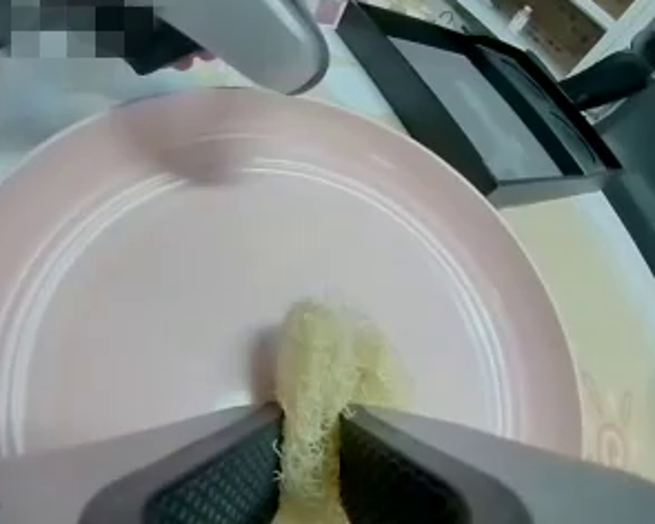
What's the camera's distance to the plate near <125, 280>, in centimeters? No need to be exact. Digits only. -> 11
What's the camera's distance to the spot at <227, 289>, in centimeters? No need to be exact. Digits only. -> 13
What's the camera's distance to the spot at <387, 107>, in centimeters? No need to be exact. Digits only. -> 25
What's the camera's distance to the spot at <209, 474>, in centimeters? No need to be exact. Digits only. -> 7
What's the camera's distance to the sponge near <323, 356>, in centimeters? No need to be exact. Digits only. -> 12
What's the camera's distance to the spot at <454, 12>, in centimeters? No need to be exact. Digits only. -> 177
